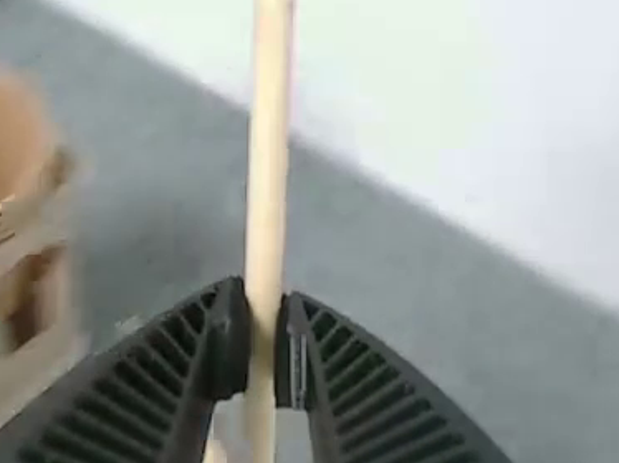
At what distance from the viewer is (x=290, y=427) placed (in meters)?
0.40

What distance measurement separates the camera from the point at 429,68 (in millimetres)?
444

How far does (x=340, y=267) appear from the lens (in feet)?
1.52

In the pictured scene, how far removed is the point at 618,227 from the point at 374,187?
152 mm

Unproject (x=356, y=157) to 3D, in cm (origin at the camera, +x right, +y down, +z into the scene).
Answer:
(3.3, -5.2, 52.5)

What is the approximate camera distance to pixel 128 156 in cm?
47.5

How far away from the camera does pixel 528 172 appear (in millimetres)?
469

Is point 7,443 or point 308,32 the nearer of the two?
point 7,443

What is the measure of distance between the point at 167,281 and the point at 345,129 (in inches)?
6.43

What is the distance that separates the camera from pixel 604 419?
1.463ft

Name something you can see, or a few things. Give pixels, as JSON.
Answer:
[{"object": "single chopstick", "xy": [275, 27]}]

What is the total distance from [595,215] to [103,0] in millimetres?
358

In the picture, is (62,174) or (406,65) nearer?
(62,174)

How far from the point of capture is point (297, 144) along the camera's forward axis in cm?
50.9

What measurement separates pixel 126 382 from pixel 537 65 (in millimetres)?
362

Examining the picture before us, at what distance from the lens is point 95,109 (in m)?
0.49

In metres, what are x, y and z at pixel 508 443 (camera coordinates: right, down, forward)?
(0.109, 0.116, 0.426)

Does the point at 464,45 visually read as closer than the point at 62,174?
No
